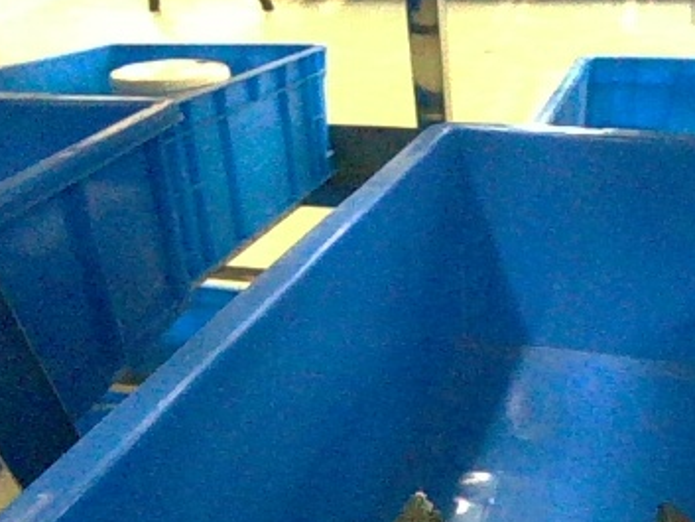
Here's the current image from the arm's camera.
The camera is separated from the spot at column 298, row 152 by 961 millimetres.
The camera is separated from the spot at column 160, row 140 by 664 millimetres.
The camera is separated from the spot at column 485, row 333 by 600 millimetres.
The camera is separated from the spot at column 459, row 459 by 489 millimetres.
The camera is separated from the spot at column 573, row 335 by 578 millimetres.
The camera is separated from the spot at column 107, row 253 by 599 millimetres.
